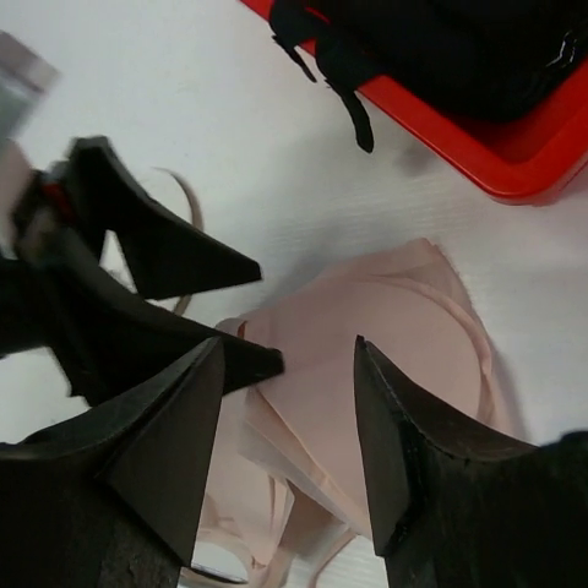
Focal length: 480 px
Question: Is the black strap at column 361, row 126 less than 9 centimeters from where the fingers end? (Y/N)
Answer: N

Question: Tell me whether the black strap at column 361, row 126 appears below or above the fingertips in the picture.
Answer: above

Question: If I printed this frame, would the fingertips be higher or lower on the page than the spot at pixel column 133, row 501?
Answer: higher

